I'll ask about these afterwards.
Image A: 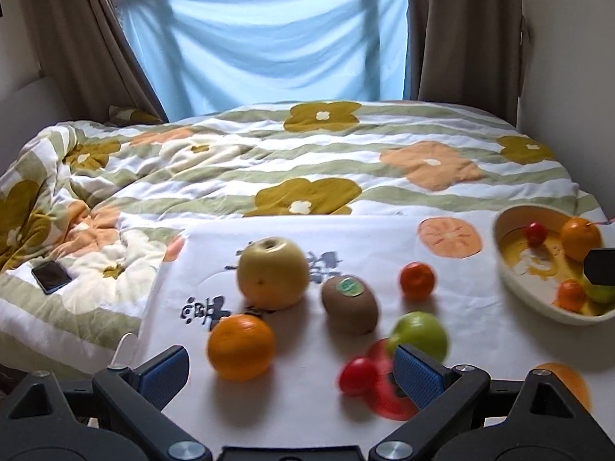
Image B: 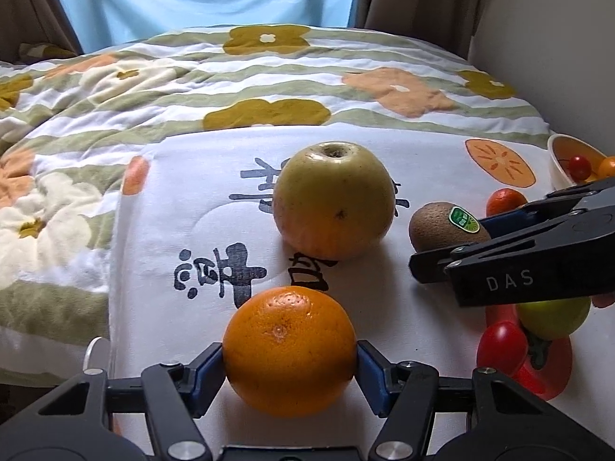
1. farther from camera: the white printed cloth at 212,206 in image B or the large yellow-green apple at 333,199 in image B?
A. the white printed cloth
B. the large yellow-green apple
A. the white printed cloth
